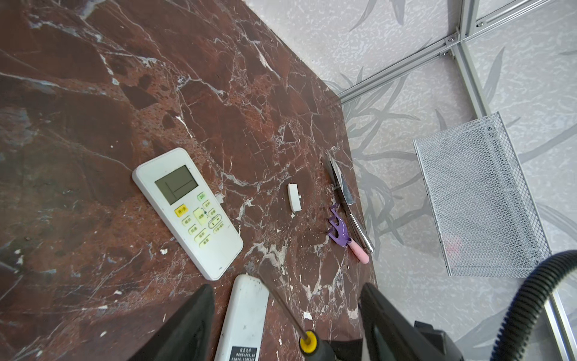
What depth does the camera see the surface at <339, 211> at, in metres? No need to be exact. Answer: 0.54 metres.
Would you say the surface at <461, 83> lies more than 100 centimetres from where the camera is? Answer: No.
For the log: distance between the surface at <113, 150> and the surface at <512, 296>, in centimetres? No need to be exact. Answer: 85 centimetres.
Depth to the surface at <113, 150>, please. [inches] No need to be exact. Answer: 7 inches.
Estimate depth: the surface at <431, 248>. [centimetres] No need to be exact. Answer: 62 centimetres.
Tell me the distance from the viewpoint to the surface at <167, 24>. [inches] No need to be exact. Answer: 10 inches.
